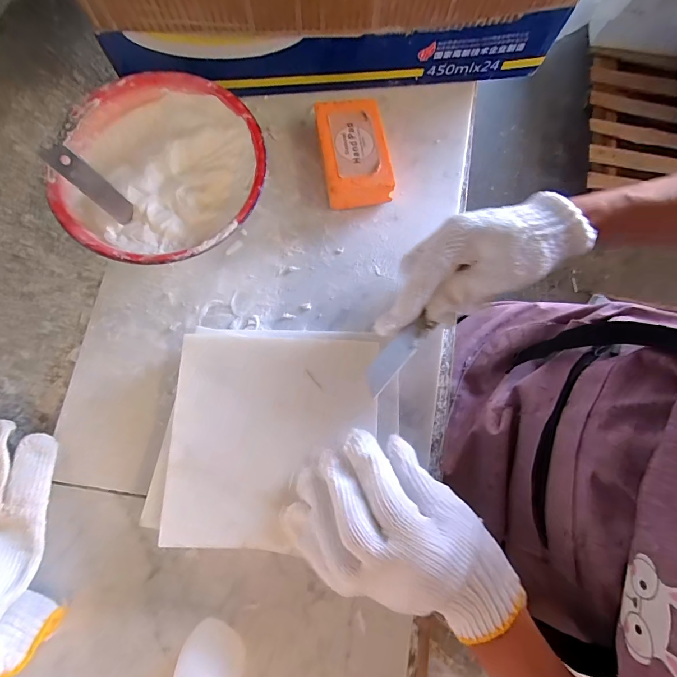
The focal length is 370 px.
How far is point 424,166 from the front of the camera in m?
0.360

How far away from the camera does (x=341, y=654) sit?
0.280 m

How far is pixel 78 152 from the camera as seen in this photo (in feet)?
1.037

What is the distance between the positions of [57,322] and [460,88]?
1.479 ft

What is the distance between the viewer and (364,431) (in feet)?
0.892

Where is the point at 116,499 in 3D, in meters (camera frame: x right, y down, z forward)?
(-0.174, 0.127, 0.302)

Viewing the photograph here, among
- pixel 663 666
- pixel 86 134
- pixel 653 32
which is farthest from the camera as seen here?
pixel 653 32

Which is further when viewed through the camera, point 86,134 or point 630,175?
point 630,175

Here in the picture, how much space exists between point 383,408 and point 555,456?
0.143 meters

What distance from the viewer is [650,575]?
188mm

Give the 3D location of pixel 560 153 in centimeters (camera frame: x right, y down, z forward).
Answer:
(72.4, -60.1, 116.7)

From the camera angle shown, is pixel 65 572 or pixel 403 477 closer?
pixel 403 477

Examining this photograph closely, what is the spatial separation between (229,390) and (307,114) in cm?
28.1

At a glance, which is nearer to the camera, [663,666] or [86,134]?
[663,666]

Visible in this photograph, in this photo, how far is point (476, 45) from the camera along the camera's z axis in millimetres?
333

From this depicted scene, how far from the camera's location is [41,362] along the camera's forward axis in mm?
329

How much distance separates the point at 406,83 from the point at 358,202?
0.145m

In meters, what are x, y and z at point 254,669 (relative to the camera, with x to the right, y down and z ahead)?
(-0.061, 0.244, 0.279)

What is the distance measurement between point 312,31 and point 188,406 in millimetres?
317

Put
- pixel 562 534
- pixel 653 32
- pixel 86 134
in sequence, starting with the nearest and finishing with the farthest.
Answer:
pixel 562 534 < pixel 86 134 < pixel 653 32

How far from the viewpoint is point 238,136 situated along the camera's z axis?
0.317 meters

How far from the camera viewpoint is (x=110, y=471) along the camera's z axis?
305mm

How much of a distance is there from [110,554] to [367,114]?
1.385ft
